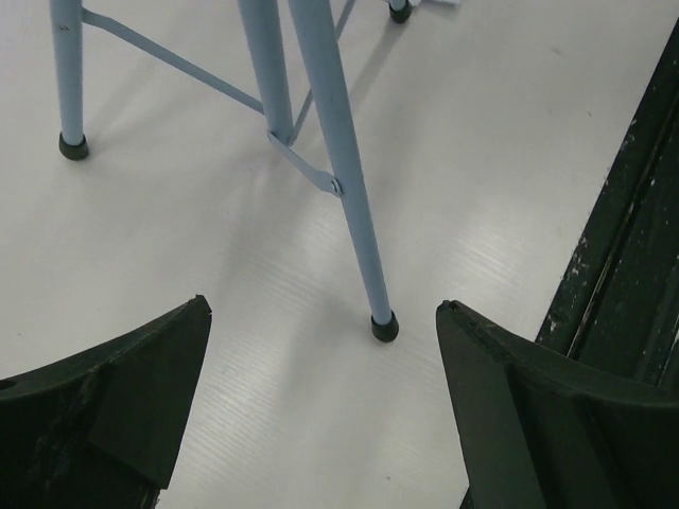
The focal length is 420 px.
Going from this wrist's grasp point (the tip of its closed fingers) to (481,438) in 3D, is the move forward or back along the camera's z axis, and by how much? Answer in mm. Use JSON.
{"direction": "back", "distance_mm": 43}

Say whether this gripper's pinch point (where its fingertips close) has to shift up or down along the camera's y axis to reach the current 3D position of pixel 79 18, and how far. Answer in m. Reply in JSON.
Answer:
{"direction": "up", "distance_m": 0.138}

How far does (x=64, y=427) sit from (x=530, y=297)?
32.6cm

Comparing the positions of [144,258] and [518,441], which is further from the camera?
[144,258]

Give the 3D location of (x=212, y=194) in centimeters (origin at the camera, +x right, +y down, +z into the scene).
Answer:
(-10.5, -5.3, 33.7)

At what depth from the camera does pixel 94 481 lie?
0.080 m

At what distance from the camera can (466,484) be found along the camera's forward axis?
0.297 m

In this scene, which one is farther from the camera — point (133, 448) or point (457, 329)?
point (457, 329)

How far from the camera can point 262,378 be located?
30.7 centimetres

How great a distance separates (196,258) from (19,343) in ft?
0.466

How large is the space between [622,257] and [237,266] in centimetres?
31.6

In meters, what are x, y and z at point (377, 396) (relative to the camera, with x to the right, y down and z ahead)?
(0.026, 0.101, 0.308)

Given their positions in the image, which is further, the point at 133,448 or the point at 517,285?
the point at 517,285

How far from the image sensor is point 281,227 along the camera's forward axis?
333mm

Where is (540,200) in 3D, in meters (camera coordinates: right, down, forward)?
(0.167, -0.049, 0.348)

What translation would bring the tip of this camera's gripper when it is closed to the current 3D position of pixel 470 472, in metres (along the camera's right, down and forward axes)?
(0.042, 0.041, -0.033)

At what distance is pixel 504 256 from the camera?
13.23 inches

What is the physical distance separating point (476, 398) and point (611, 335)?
0.282m

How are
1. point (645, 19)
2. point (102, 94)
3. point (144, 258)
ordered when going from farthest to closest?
point (645, 19) → point (102, 94) → point (144, 258)

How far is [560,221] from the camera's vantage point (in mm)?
345

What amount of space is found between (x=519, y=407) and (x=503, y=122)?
334 millimetres

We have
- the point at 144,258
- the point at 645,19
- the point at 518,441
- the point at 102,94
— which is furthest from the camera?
the point at 645,19

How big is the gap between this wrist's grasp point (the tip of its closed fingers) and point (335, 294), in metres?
0.174

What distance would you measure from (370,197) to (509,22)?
22.1 cm

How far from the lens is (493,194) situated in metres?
0.347

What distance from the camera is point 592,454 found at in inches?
2.36

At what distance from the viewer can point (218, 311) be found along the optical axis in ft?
1.039
